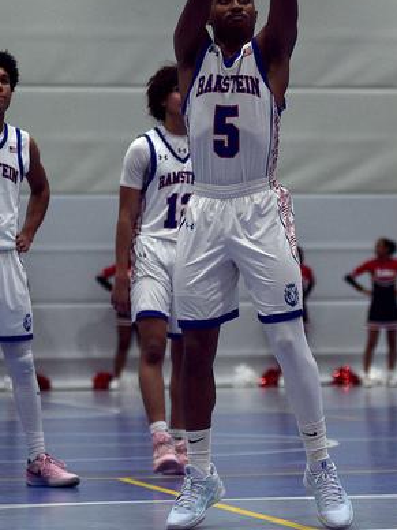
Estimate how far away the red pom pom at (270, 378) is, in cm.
1696.9
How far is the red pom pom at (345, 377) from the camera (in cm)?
1720.3
